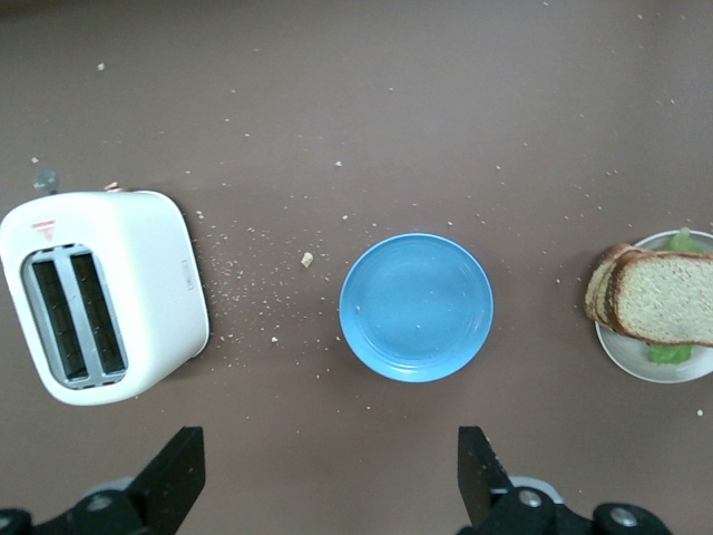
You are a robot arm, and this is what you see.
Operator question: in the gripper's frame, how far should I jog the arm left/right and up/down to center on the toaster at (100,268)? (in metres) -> You'd move 0.247 m left and 0.044 m up.
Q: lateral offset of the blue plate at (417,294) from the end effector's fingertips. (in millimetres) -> Best guess: 85 mm right.
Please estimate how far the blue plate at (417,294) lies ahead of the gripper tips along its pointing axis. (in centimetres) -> 40.9 cm more.
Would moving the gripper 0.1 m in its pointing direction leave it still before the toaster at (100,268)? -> Yep
